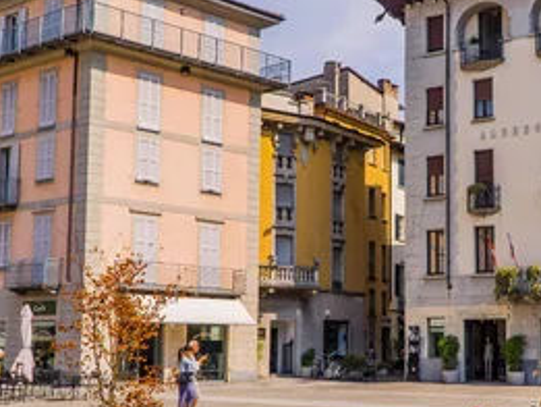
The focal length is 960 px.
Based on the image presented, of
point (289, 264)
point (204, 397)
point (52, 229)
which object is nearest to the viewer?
point (204, 397)

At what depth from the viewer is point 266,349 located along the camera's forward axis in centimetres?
4261

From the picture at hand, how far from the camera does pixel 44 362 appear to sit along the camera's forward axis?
3617 centimetres

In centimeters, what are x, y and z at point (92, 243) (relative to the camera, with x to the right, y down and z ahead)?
(-619, 143, 3409)

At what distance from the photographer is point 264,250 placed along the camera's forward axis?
1738 inches

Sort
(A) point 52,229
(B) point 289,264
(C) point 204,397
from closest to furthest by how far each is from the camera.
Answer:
(C) point 204,397 → (A) point 52,229 → (B) point 289,264

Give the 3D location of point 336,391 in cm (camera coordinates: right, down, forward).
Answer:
(230, 649, 3279)

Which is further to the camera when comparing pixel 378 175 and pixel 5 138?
pixel 378 175

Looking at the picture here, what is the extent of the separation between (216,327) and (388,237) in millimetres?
16953

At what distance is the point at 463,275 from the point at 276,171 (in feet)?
35.0

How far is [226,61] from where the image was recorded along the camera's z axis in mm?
39460

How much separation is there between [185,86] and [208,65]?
1.22m

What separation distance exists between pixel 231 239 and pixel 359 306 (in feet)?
39.6

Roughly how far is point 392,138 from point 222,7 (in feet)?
55.8

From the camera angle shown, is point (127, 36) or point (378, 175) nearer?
point (127, 36)

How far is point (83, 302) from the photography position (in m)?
8.94

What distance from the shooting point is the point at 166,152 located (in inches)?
1466

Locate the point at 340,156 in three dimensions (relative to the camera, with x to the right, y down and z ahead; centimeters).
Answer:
(360, -236, 4848)

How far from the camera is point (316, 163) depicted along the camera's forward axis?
46670mm

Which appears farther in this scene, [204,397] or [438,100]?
[438,100]

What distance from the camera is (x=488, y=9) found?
40.6 meters

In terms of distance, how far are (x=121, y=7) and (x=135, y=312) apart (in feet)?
94.5

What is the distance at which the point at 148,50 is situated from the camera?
36151mm
